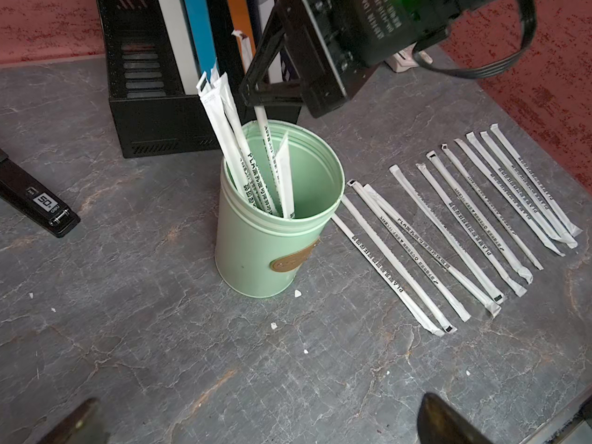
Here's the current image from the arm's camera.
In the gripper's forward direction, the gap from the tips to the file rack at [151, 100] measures 33.9 cm.
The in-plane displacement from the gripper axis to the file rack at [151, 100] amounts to 13.1 cm left and 5.0 cm up.
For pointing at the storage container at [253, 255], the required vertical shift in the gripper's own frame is down.
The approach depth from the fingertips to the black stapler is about 26.6 cm.
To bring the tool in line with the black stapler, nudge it left.
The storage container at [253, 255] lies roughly 19.6 cm from the fingertips.
